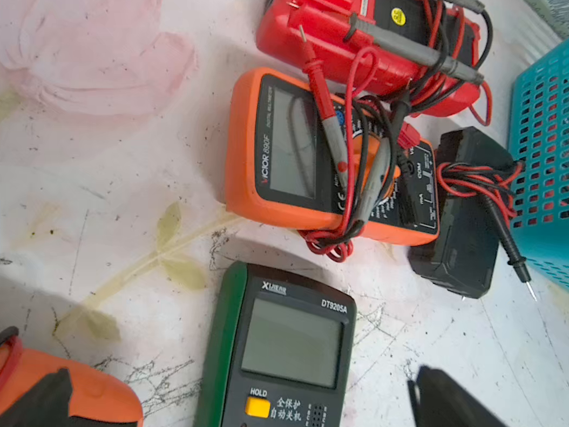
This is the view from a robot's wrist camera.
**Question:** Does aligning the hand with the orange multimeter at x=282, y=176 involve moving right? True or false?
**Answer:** true

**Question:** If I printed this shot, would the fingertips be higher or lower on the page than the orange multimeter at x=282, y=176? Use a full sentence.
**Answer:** The fingertips are lower in the shot.

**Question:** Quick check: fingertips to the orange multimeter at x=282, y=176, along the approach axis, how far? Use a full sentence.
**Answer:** The orange multimeter at x=282, y=176 lies ahead of the gripper tips, along the gripper axis, by 0.117 meters.

